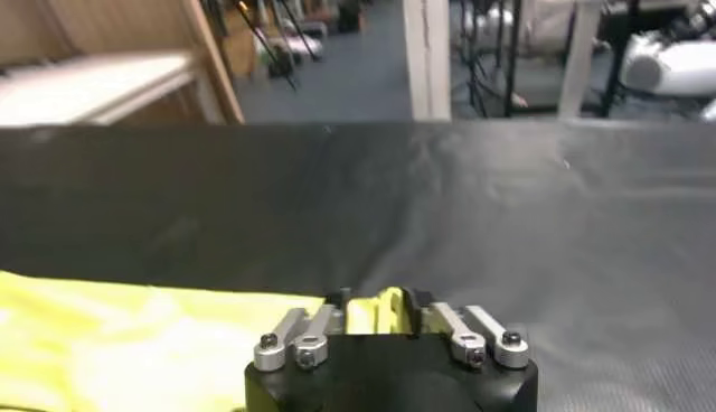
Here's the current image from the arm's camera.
Does the camera see the T-shirt near (135, 347) from a shorter distance than the spot at pixel (189, 44)?
=> yes
How much extra distance from the camera does the spot at pixel (426, 105) have compared with the spot at pixel (547, 343)? No need to be exact.
=> by 88 cm
How far is the spot at pixel (463, 142) from where the picture was taken? No need to be exact.
=> Depth: 42 cm.
